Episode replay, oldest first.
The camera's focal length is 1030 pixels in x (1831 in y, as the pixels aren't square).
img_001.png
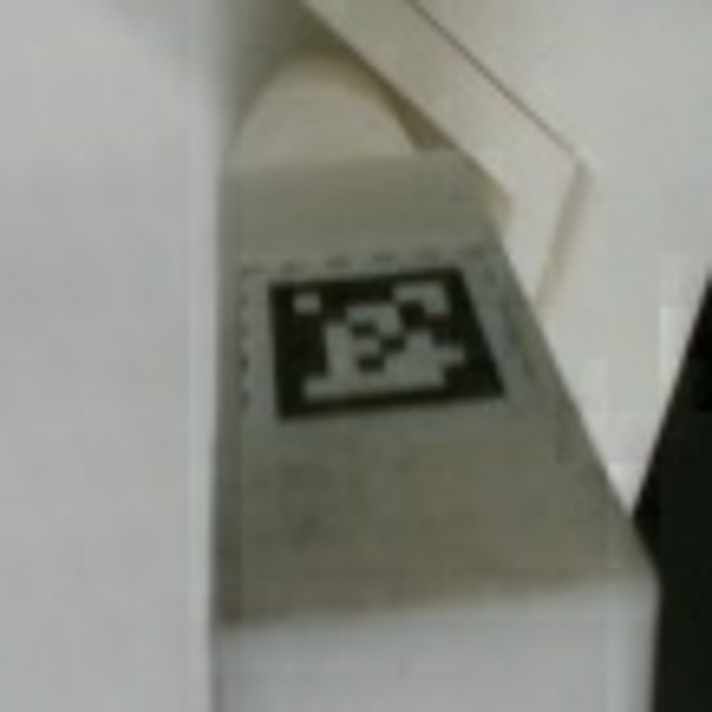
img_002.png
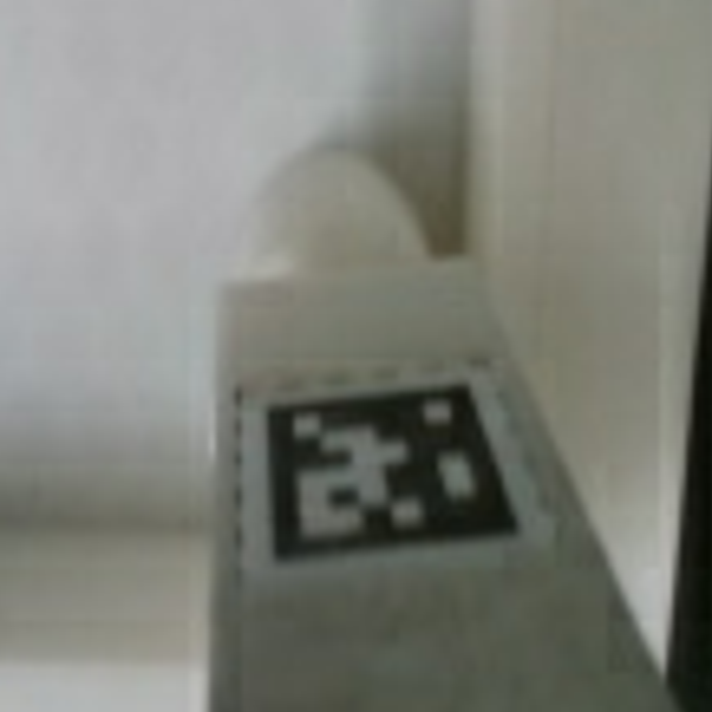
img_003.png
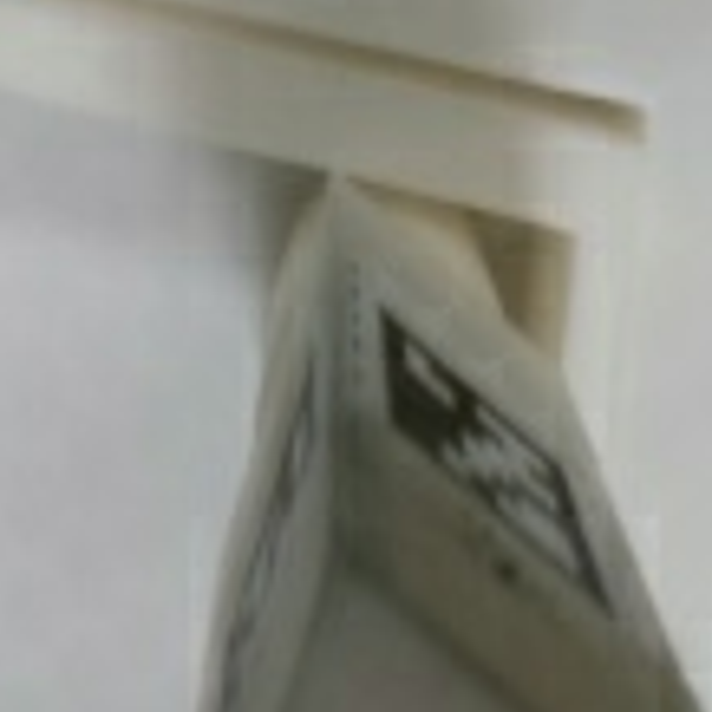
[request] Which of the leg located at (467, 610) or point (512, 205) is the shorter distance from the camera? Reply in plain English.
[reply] The leg located at (467, 610).
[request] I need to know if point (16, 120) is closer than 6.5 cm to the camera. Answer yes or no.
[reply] No.
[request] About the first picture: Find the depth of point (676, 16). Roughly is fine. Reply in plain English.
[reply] 14 cm or so.
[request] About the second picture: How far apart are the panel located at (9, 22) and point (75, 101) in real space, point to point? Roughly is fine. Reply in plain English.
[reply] Estimated: 1 cm.
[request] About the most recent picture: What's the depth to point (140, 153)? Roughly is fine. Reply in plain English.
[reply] Maybe 14 cm.
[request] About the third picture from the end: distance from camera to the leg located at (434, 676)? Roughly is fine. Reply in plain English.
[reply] Looks like 7 cm.
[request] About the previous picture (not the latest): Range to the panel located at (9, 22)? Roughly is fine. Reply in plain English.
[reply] Estimated at 14 cm.
